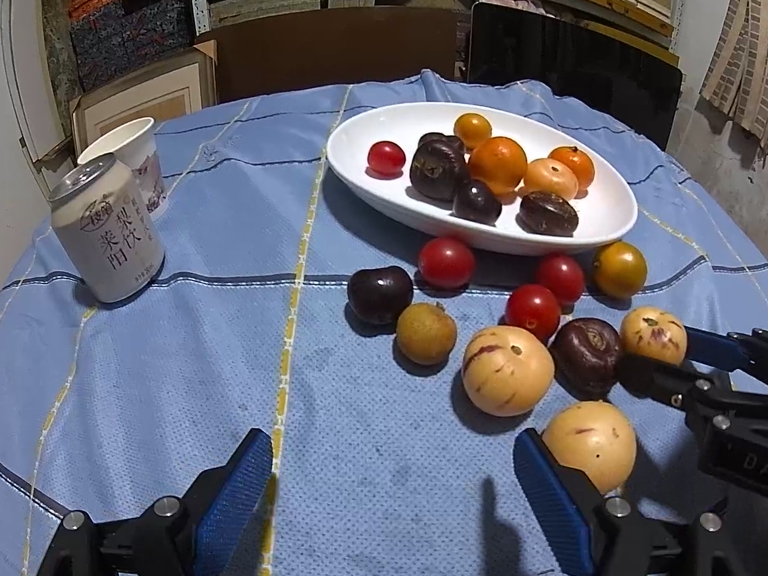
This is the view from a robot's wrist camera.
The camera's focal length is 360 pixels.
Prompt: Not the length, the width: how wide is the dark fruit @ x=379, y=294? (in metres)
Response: approx. 0.031 m

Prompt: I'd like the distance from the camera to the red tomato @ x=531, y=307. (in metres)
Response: approx. 0.162 m

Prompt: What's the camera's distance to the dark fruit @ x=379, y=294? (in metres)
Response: approx. 0.168 m

